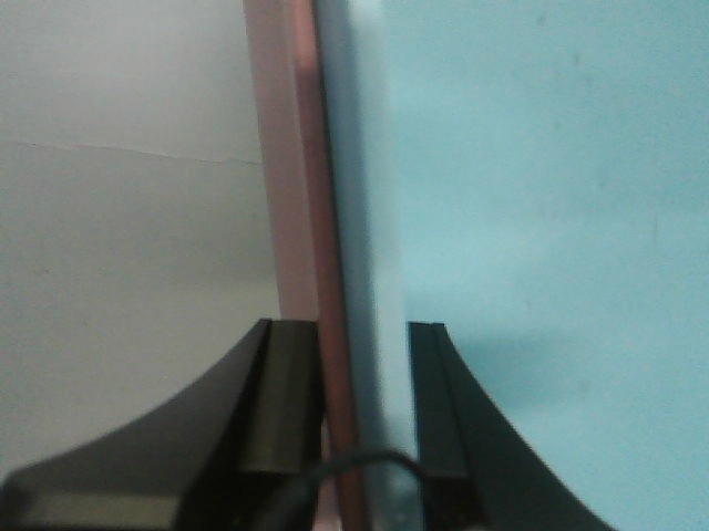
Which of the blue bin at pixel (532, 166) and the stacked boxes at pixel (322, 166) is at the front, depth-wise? the stacked boxes
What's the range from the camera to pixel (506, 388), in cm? Its depth is about 19.8 cm.
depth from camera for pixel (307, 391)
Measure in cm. 8.3 cm or so.
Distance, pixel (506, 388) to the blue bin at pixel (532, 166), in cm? 8.1 cm or so.
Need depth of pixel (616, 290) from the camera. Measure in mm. About 203 mm.
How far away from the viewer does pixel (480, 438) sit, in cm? Roughly 7.8 cm from the viewpoint.
